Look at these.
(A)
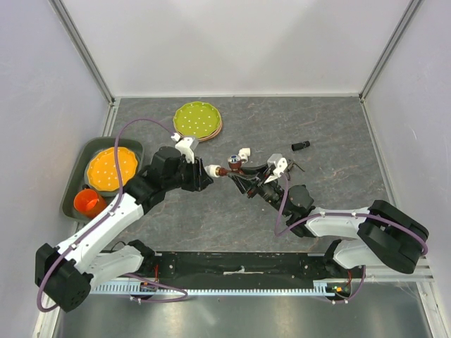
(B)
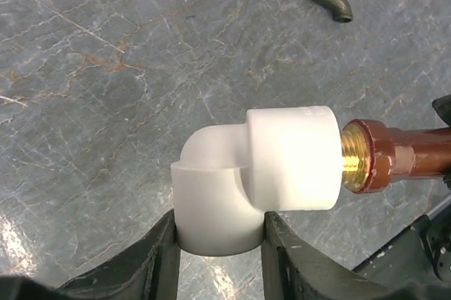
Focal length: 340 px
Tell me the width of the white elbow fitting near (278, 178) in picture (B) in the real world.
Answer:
Somewhere near 5.8 cm.
